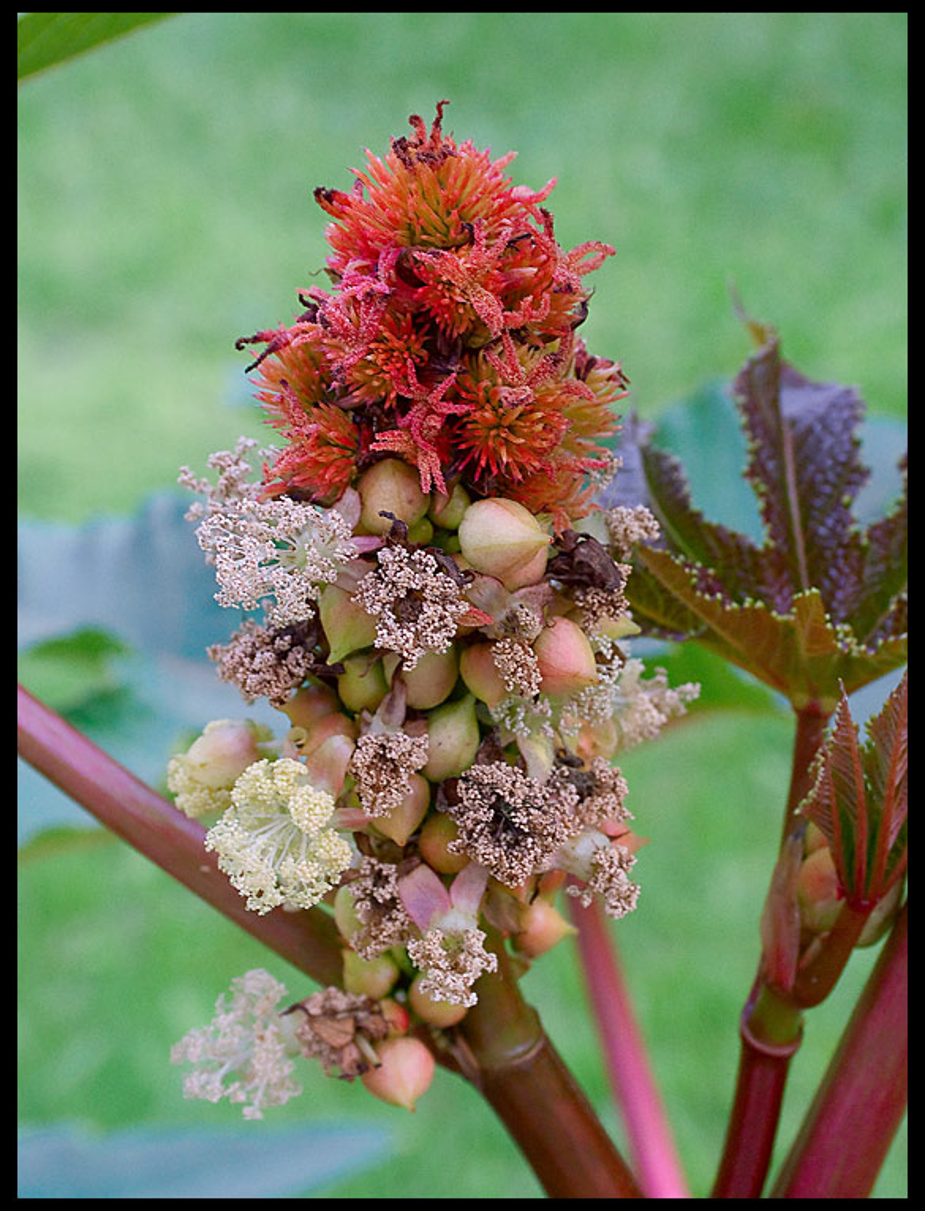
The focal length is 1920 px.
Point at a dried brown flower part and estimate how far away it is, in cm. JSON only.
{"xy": [511, 819], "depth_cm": 27.6}
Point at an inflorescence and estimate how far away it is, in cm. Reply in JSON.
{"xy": [421, 625], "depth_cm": 26.5}
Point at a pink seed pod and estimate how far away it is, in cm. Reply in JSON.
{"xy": [503, 541], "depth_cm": 26.8}
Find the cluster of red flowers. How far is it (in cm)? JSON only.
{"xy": [441, 339], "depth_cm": 27.0}
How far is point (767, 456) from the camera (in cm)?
38.0
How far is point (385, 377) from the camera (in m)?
0.268
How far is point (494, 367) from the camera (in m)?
0.268
